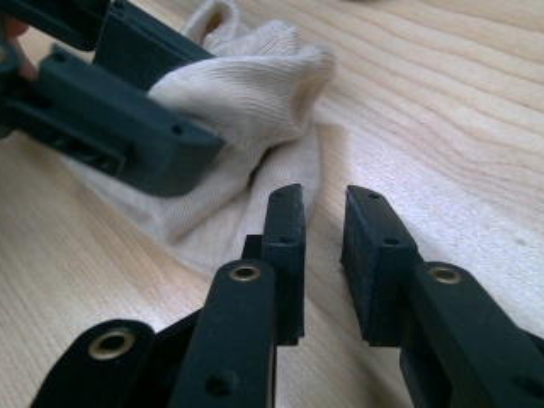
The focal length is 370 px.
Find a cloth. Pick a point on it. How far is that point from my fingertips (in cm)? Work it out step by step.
Where the fingertips would meet: at (322, 225), depth ≈ 11.2 cm
Cloth: at (247, 92), depth ≈ 9.5 cm
Ahead = object depth - fingertip depth = 9.5 - 11.2 = -1.7 cm
Right of the fingertips ≈ -2.1 cm
Down from the fingertips ≈ -3.5 cm
Straight-line distance = sqrt(ahead^2 + right^2 + down^2) = sqrt((-1.7)^2 + (-2.1)^2 + (-3.5)^2) = 4.4 cm
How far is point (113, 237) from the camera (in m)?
0.132
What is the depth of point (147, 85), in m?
0.106
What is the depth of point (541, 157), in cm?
11.2
